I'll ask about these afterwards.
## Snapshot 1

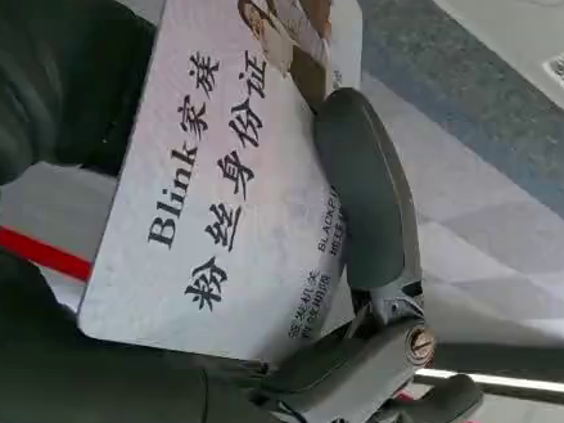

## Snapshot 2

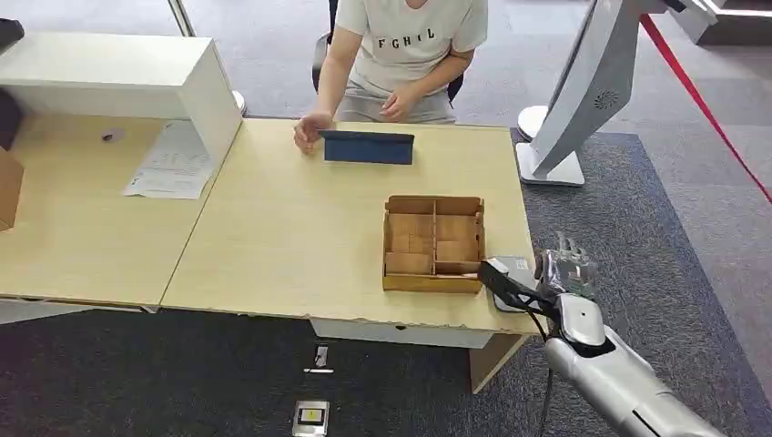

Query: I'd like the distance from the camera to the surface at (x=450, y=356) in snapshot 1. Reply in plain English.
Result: Looking through the camera, the surface at (x=450, y=356) in snapshot 1 is about 12.4 feet away.
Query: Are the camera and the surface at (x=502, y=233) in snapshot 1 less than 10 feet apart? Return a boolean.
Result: true
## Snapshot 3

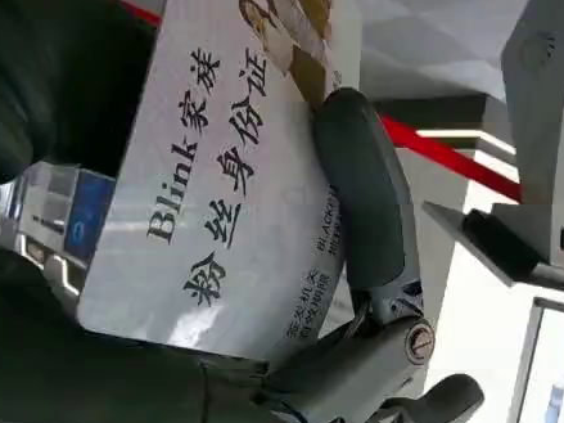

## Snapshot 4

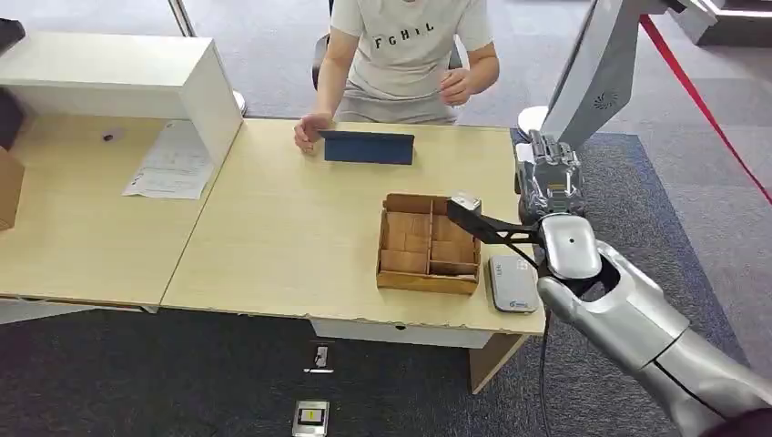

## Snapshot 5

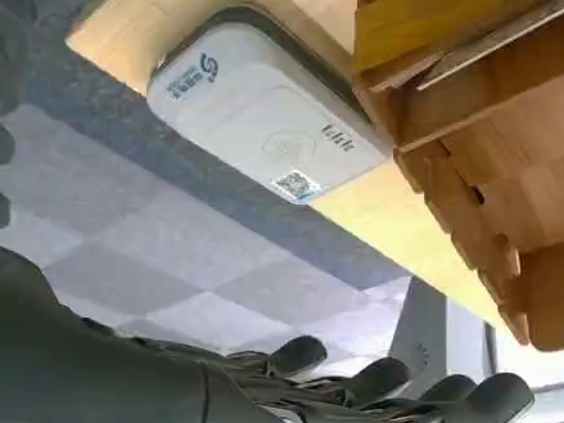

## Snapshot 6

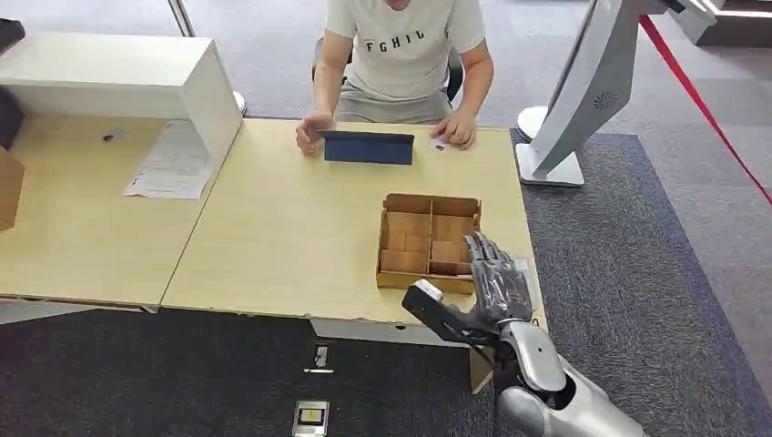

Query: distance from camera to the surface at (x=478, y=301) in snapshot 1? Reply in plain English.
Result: The distance between the lens and the surface at (x=478, y=301) in snapshot 1 is 9.4 feet.
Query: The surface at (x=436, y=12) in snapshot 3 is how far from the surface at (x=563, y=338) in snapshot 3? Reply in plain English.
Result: Going straight from the surface at (x=563, y=338) in snapshot 3 to the surface at (x=436, y=12) in snapshot 3 covers 7.5 feet.
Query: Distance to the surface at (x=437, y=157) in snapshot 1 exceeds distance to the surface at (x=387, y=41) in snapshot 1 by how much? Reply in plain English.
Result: The surface at (x=437, y=157) in snapshot 1 is more remote from the camera than the surface at (x=387, y=41) in snapshot 1 by 1.2 feet.
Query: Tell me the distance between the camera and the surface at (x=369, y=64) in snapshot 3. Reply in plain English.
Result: The scene depth at the surface at (x=369, y=64) in snapshot 3 is 10.6 feet.
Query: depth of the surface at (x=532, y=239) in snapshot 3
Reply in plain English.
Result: Seen from the camera, the surface at (x=532, y=239) in snapshot 3 lies at a depth of 3.6 feet.
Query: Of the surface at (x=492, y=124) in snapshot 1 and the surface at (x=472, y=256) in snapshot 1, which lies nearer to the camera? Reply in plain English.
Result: Comparing the surface at (x=492, y=124) in snapshot 1 and the surface at (x=472, y=256) in snapshot 1, the smaller distance from the camera belongs to the surface at (x=492, y=124) in snapshot 1.
